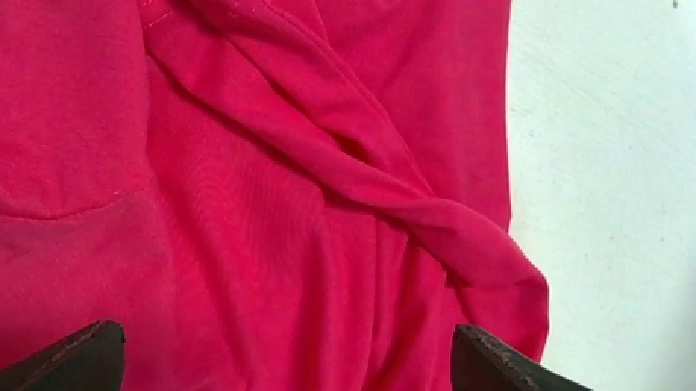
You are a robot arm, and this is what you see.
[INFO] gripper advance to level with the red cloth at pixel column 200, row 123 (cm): 11.4
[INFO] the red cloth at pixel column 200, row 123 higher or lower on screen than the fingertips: higher
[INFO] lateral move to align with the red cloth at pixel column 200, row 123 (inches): left: 1.5
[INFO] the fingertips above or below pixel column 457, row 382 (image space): above
